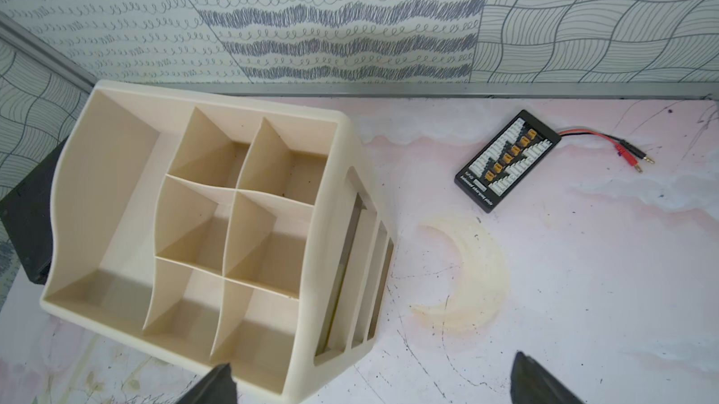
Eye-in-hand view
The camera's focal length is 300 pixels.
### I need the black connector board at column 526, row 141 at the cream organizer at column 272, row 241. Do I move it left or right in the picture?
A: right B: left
B

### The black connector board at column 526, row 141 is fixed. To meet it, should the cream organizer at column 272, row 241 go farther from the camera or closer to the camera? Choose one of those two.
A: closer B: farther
B

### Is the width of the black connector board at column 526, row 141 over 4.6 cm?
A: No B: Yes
B

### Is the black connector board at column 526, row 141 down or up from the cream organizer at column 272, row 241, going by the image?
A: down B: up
B

